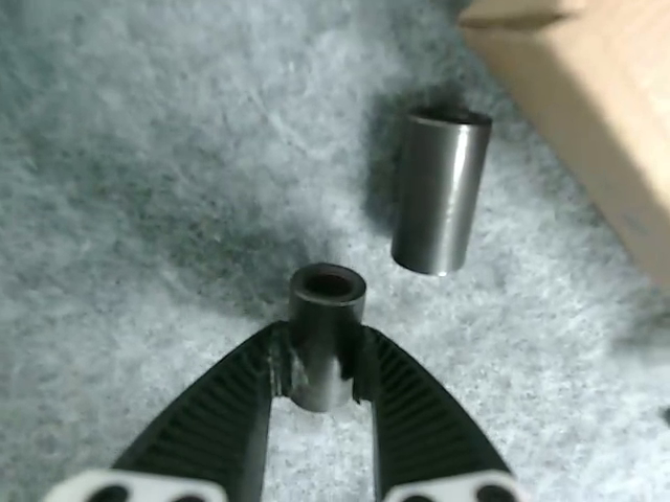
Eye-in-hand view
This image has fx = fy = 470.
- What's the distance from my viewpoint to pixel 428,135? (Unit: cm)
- about 9.5 cm
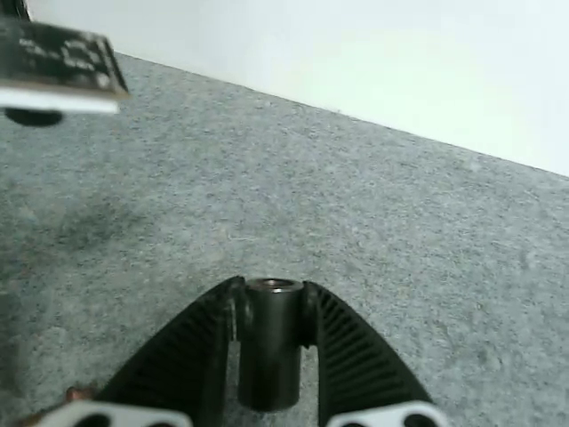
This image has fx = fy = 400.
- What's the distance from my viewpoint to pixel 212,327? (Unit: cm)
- about 10.0 cm
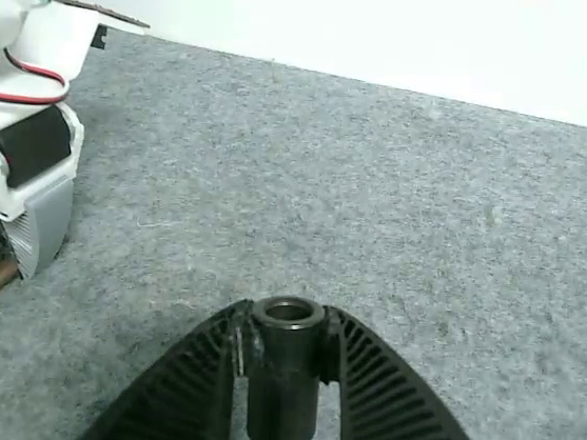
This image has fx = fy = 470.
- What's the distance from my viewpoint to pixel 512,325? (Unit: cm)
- about 23.1 cm
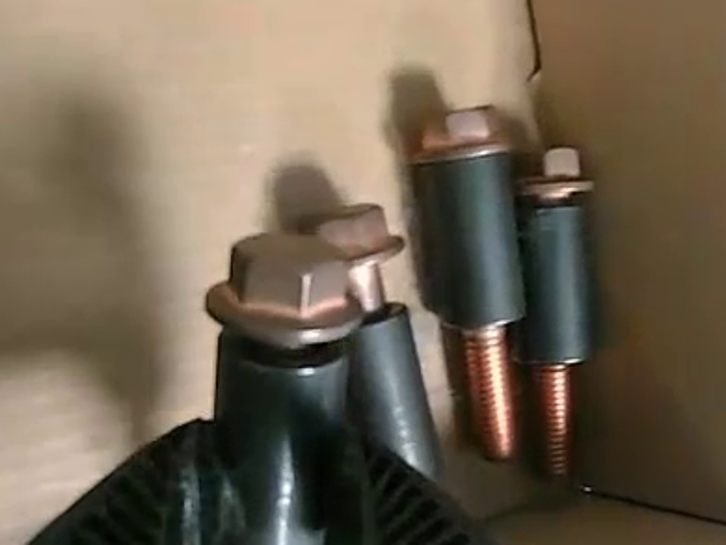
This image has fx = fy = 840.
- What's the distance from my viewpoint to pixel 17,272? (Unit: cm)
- about 13.8 cm
